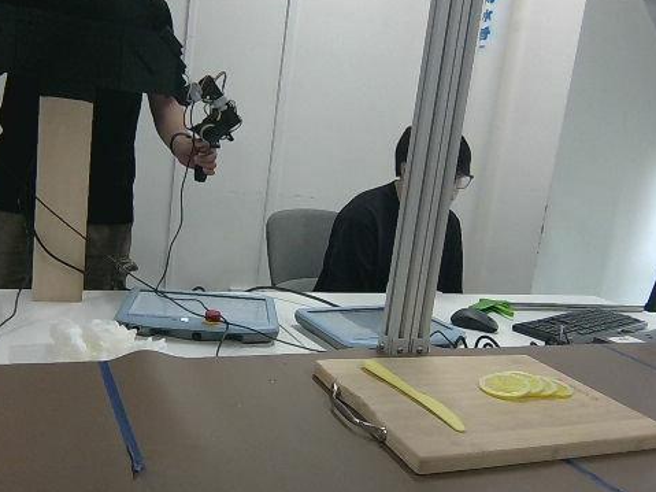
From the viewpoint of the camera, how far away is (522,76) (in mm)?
2804

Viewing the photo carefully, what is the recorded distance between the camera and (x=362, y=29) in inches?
111.68

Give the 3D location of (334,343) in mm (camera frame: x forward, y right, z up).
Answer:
(1171, 13, -179)

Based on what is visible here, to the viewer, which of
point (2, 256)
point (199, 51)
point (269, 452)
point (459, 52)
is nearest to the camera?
point (269, 452)

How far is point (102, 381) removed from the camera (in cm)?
66.3

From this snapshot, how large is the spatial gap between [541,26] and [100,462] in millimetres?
2704

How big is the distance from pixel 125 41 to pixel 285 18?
1.589 metres

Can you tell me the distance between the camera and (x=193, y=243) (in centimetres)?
270.1

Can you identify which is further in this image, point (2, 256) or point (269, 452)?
point (2, 256)

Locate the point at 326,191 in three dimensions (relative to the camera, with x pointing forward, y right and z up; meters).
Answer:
(2.924, -0.007, 0.251)

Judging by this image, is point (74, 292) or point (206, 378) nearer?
point (206, 378)

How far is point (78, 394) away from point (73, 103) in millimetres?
753

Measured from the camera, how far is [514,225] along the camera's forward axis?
9.193ft

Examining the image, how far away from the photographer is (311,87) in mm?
2787

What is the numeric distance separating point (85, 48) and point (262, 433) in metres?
0.889

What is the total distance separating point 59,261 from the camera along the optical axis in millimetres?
1242

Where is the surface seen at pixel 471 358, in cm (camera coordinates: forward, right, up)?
(85.0, 19.1, -15.0)

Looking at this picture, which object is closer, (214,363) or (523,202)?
(214,363)

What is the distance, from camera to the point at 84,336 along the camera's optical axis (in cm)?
89.7

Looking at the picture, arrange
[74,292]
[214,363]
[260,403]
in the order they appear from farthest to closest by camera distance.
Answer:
1. [74,292]
2. [214,363]
3. [260,403]

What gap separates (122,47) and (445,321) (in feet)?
2.981

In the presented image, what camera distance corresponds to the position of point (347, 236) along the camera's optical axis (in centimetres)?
185.5

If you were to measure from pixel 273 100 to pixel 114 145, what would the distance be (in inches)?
47.28
